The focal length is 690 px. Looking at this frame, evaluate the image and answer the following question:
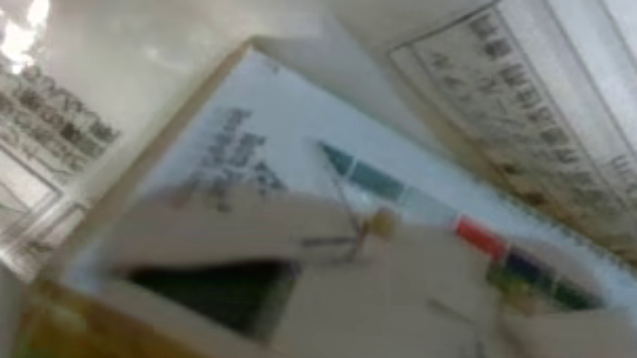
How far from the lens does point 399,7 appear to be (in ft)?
0.329

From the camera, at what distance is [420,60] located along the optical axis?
4.02 inches

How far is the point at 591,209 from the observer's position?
0.345ft

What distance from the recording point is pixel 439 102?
4.10 inches

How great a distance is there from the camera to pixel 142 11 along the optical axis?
103 millimetres

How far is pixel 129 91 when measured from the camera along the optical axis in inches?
4.11

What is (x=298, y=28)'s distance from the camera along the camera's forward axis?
10.2 cm
